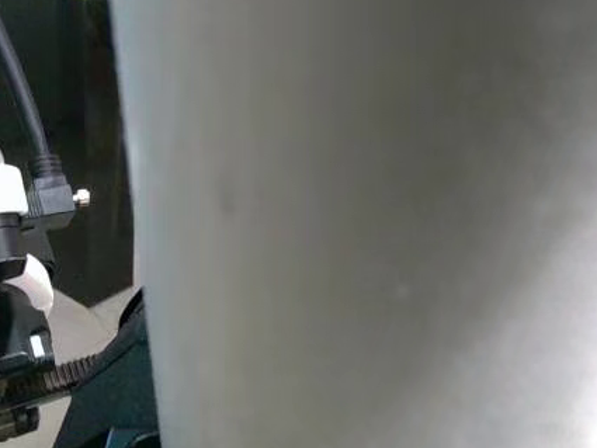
Prompt: How far away does point (31, 377) sit from the point where this was shot?
Response: I'd say 18.9 centimetres.

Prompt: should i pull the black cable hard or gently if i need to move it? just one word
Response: gently

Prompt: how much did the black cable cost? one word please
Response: unknown

Prompt: Depth estimate for point (524, 243), please.
Response: Somewhere near 4.6 centimetres.

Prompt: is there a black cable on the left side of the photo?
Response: yes, a black cable runs down from the upper left.

Prompt: Checking: how far is the point seen at (377, 208) from my camera right now?
Response: 4.5 centimetres or so.

